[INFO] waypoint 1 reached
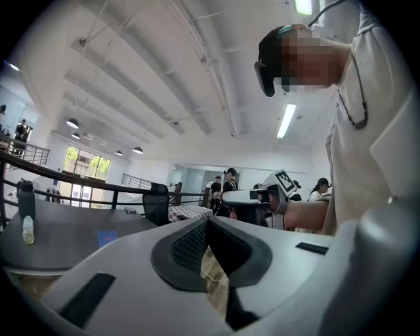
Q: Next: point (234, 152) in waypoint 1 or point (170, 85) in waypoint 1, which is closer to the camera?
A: point (170, 85) in waypoint 1
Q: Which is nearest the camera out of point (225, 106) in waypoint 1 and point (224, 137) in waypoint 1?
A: point (225, 106) in waypoint 1
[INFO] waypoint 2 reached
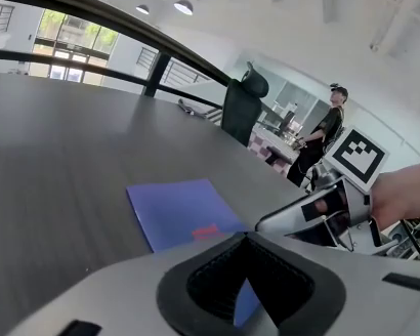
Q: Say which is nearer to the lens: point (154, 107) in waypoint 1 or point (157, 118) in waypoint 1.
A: point (154, 107) in waypoint 1
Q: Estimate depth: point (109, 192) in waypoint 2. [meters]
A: 0.20 meters
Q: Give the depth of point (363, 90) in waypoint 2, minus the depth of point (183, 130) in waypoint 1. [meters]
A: -2.81 meters
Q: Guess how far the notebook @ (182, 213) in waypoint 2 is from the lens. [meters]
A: 0.23 meters
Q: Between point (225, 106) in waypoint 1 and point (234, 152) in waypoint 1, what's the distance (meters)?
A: 1.79 meters
